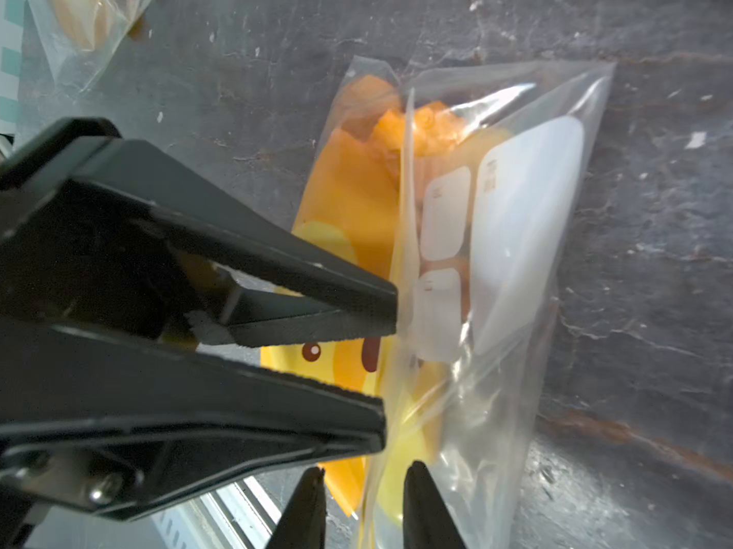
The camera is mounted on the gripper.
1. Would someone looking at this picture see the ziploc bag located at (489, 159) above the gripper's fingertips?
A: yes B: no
A
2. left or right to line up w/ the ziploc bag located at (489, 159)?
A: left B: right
B
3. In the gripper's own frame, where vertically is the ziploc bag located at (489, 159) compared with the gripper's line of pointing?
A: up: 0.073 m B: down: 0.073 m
A
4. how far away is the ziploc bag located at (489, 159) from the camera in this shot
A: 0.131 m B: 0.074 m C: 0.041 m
A
